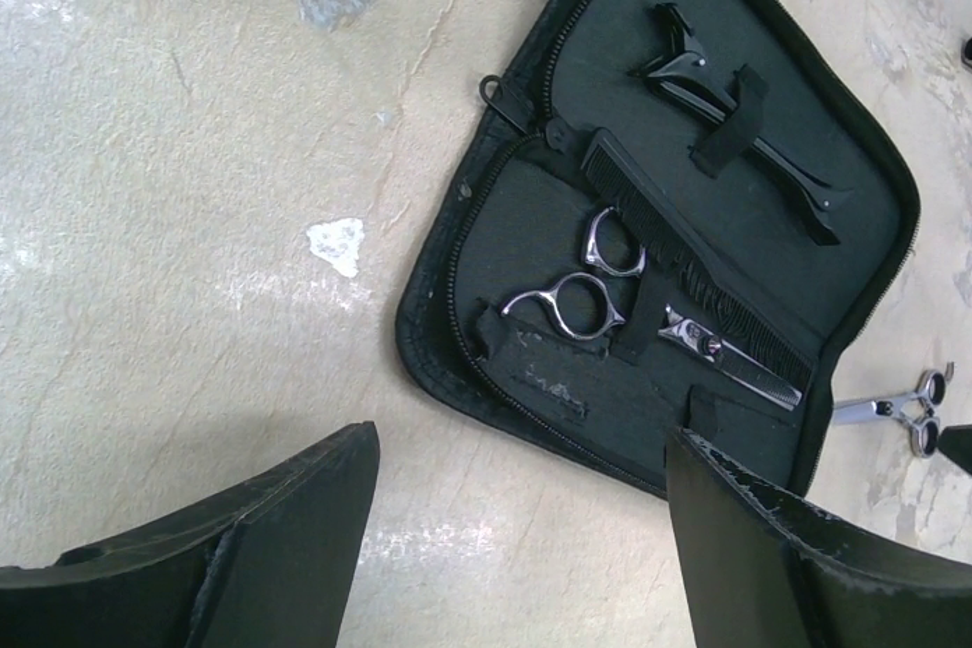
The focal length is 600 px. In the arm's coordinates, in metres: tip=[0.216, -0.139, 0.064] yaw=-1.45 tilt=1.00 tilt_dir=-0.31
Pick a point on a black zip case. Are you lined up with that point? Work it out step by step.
Black zip case: at (679, 138)
Going straight down, the gripper lands at: (431, 418)
Offset right in the image ≈ 0.092 m
Offset up in the image ≈ 0.106 m
Image right, in the arm's axes = (cos(yaw), sin(yaw)) = (cos(-1.45), sin(-1.45)) = (0.121, -0.993)
Image up, in the arm's axes = (-sin(yaw), cos(yaw)) = (0.993, 0.121)
Move = offset right × image right + offset up × image up = 0.092 × (0.121, -0.993) + 0.106 × (0.993, 0.121) = (0.116, -0.079) m
Goal = tip + move = (0.216, -0.139) + (0.116, -0.079) = (0.332, -0.218) m
Length of the move = √(0.116² + (-0.079)²) = 0.140 m
Lined up (within 0.02 m)? 0.140 ≥ 0.02, so no
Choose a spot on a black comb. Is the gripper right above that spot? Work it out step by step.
Black comb: at (617, 178)
Going straight down, the gripper lands at: (431, 418)
Offset right in the image ≈ 0.063 m
Offset up in the image ≈ 0.085 m
Image right, in the arm's axes = (cos(yaw), sin(yaw)) = (cos(-1.45), sin(-1.45)) = (0.121, -0.993)
Image up, in the arm's axes = (-sin(yaw), cos(yaw)) = (0.993, 0.121)
Move = offset right × image right + offset up × image up = 0.063 × (0.121, -0.993) + 0.085 × (0.993, 0.121) = (0.092, -0.052) m
Goal = tip + move = (0.216, -0.139) + (0.092, -0.052) = (0.308, -0.191) m
Length of the move = √(0.092² + (-0.052)²) = 0.106 m
Lined up (within 0.02 m)? 0.106 ≥ 0.02, so no
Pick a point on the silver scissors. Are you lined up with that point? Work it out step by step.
Silver scissors: at (865, 411)
Going straight down, the gripper lands at: (431, 418)
Offset right in the image ≈ 0.261 m
Offset up in the image ≈ -0.008 m
Image right, in the arm's axes = (cos(yaw), sin(yaw)) = (cos(-1.45), sin(-1.45)) = (0.121, -0.993)
Image up, in the arm's axes = (-sin(yaw), cos(yaw)) = (0.993, 0.121)
Move = offset right × image right + offset up × image up = 0.261 × (0.121, -0.993) + (-0.008) × (0.993, 0.121) = (0.024, -0.260) m
Goal = tip + move = (0.216, -0.139) + (0.024, -0.260) = (0.240, -0.399) m
Length of the move = √(0.024² + (-0.260)²) = 0.261 m
Lined up (within 0.02 m)? 0.261 ≥ 0.02, so no
